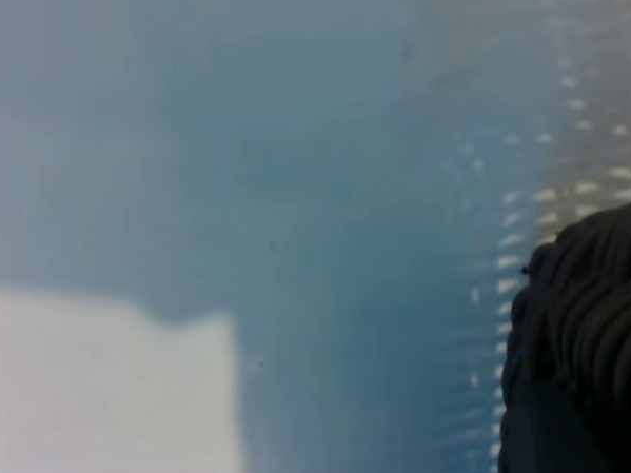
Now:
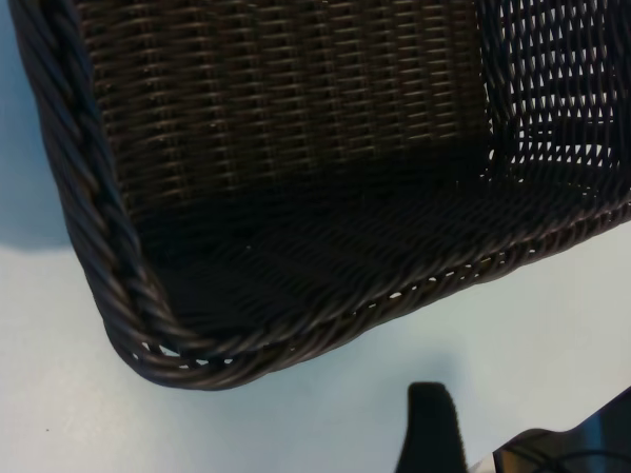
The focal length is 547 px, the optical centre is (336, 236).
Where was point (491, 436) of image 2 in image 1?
out of view
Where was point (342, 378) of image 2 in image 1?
out of view
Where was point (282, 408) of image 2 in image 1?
out of view
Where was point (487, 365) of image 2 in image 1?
out of view
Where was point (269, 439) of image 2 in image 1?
out of view
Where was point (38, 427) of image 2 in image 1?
out of view
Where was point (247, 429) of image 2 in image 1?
out of view
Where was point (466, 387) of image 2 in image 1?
out of view
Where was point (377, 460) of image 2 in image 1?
out of view
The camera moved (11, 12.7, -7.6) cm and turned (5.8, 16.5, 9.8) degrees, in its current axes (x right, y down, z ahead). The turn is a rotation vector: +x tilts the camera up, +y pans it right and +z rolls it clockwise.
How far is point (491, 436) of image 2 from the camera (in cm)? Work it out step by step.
Same point in image 1: out of view, so can't triangulate
Depth by eye ≈ 38.2 cm
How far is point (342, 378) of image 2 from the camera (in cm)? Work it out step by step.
Same point in image 1: out of view, so can't triangulate
Depth by eye ≈ 29.6 cm
